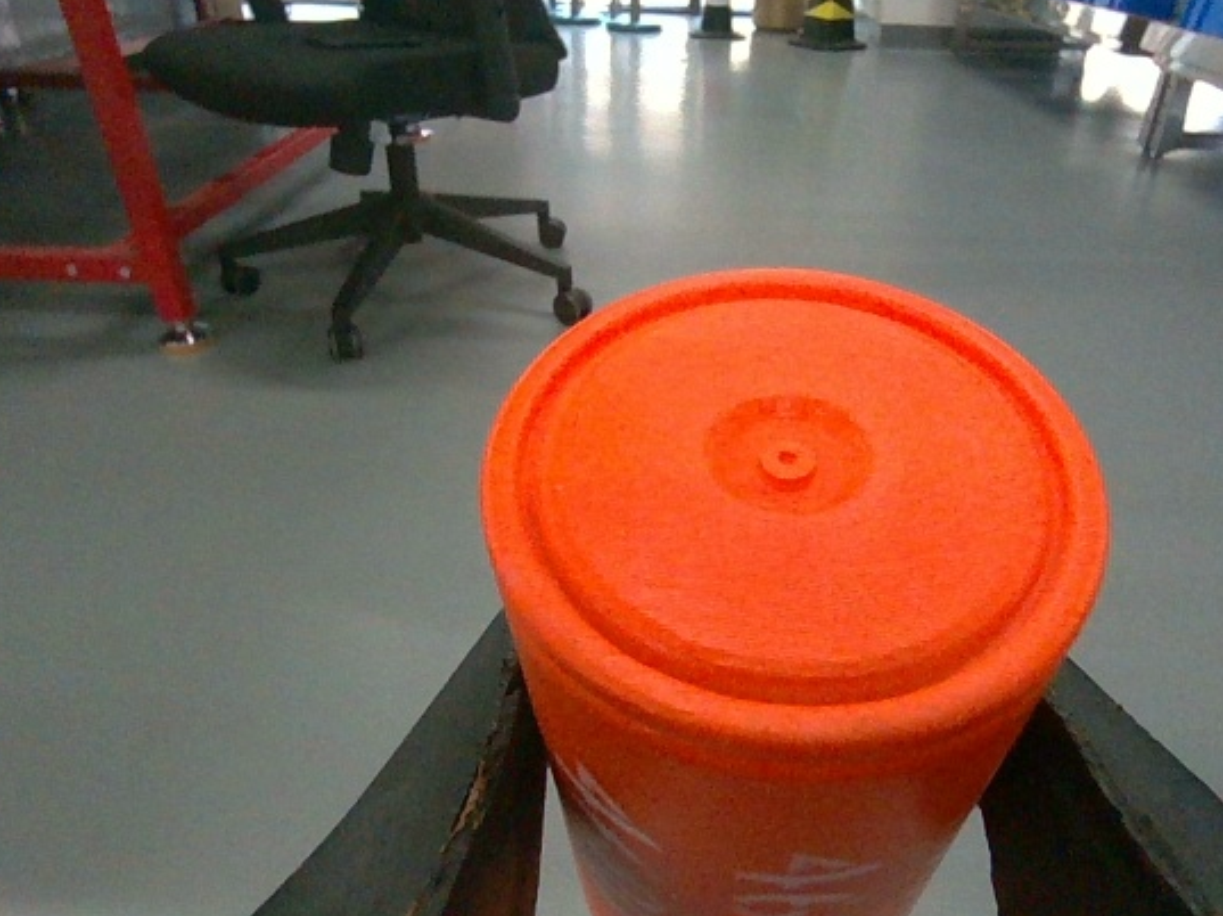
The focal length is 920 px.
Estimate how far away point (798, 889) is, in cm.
7.2
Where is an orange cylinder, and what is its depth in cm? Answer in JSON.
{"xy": [795, 552], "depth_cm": 6.4}
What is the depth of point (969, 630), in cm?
6.1
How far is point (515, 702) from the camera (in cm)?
7.3
